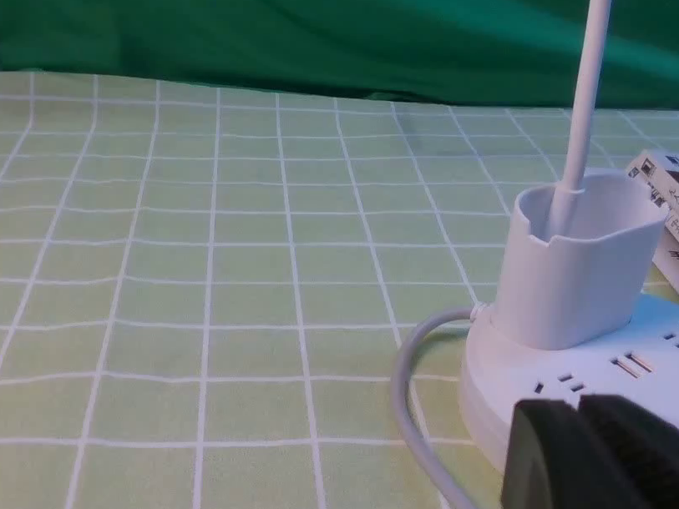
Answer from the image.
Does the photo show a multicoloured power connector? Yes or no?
No.
Which is further into the scene, the point at (169,172) or the point at (428,355)? Tell me briefly.
The point at (169,172) is the more distant one.
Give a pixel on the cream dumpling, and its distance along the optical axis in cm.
This image doesn't seem to have a cream dumpling in it.
Point to the lamp.
(585,289)
